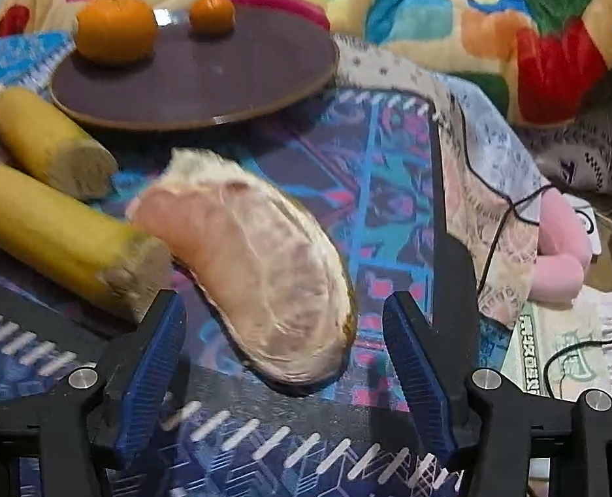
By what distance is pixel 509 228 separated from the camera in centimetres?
38.8

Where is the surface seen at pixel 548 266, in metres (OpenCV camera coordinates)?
(0.246, 0.025, 0.359)

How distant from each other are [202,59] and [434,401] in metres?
0.27

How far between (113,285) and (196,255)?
3.8cm

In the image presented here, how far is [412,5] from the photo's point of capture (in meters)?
0.47

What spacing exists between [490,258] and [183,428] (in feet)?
1.08

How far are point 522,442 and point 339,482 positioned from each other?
0.07m

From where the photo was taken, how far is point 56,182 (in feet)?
0.51

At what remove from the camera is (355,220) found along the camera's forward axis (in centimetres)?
17.9

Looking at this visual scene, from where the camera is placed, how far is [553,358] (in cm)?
32.7

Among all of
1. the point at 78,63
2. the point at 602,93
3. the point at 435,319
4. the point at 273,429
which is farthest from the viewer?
the point at 602,93

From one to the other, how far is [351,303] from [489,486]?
85 mm

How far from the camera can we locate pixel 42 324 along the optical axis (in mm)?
132

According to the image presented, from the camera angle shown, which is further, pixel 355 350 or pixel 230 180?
pixel 230 180

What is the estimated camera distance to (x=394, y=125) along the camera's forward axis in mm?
224

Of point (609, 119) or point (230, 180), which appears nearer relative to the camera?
point (230, 180)

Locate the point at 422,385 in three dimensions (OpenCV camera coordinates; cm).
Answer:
(2.7, 3.2, 8.6)

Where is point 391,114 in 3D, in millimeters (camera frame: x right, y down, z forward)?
(52, -79, 229)

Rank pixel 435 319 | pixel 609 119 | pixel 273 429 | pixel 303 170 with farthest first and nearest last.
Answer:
1. pixel 609 119
2. pixel 303 170
3. pixel 435 319
4. pixel 273 429

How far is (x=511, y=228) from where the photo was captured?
15.30 inches

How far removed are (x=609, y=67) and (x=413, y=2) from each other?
286 mm

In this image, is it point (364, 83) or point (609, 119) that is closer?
point (364, 83)

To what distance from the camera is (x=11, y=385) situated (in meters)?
0.11
